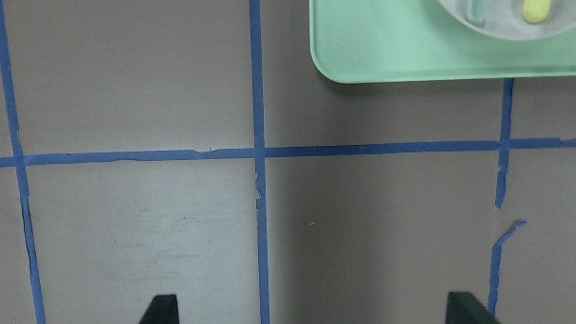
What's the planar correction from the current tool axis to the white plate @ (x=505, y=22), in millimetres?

right: 193 millimetres; up: 145 millimetres

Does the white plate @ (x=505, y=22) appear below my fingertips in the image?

no

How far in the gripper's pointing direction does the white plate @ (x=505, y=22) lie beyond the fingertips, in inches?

11.6 inches

